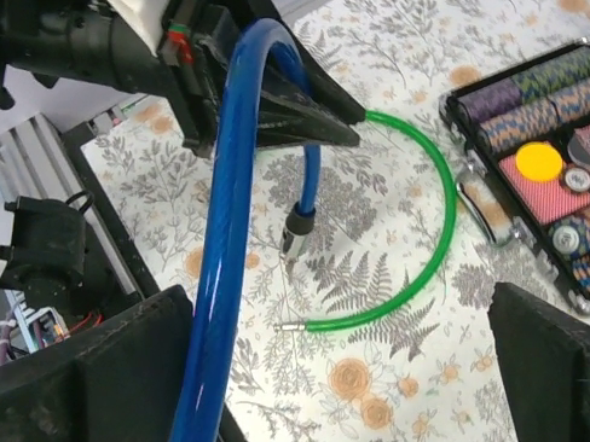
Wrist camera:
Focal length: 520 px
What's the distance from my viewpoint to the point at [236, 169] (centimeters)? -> 15.1 centimeters
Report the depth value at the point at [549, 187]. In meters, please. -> 0.542 meters
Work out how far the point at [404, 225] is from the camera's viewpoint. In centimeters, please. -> 58.0 centimeters
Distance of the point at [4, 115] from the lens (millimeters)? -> 752 millimeters
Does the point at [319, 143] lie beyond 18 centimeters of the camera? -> yes
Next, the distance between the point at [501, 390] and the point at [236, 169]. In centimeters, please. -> 42.6 centimeters
